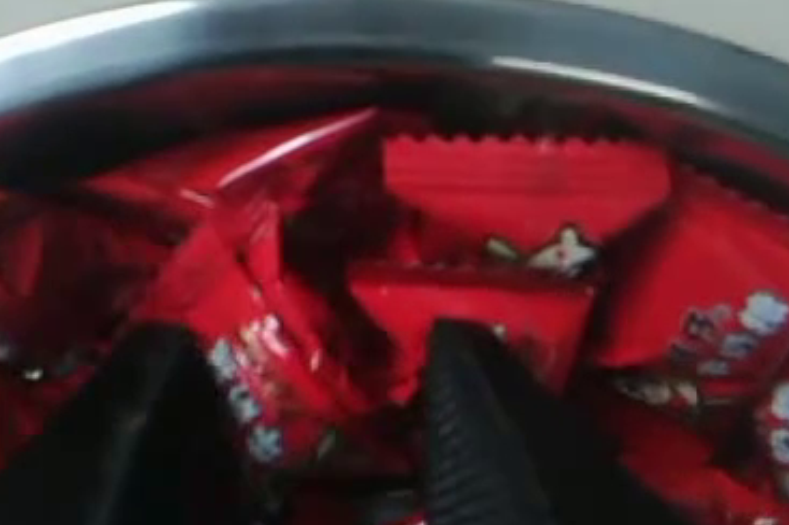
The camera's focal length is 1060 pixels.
I need to line up with the crumpled red candy seen at (278, 341). How far sideways, in m?
0.003 meters to the left

What's the gripper-frame vertical offset between the gripper's line and the crumpled red candy seen at (278, 341), in m?
0.012 meters up

